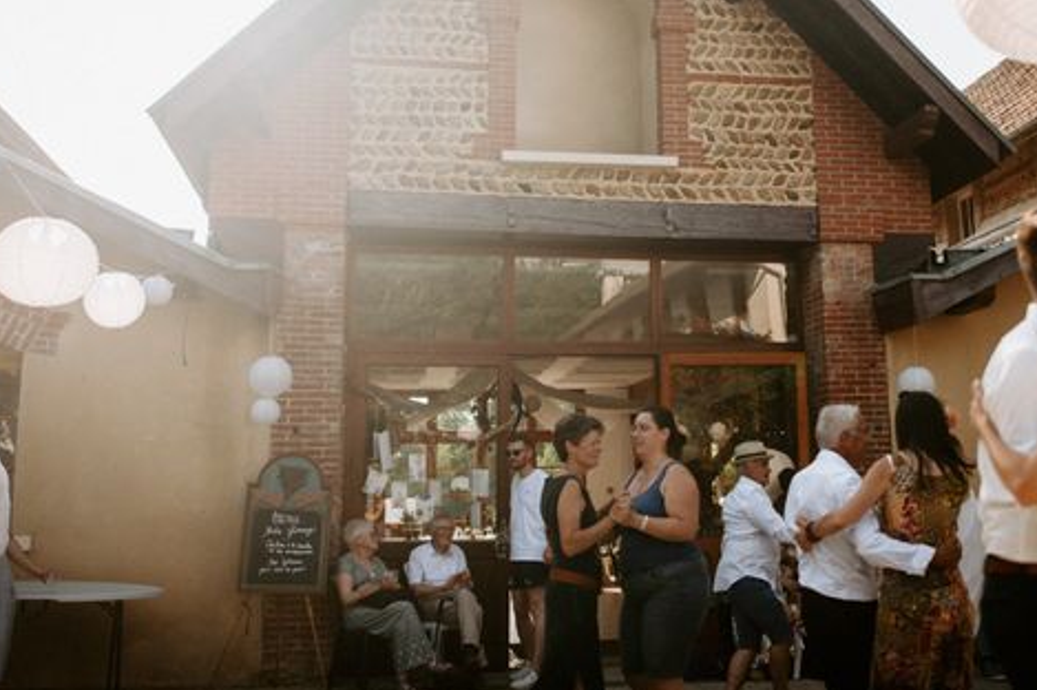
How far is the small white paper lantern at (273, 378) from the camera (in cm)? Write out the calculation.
Opposite edges: (248, 375), (292, 375)
Physical size ≈ 30.5 cm
Size in the image = 292 - 248 = 44 px
Focal length ≈ 1260 px
Distance = focal length * physical size / size in the image = 1260 * 30.5 / 44 = 873.4 cm
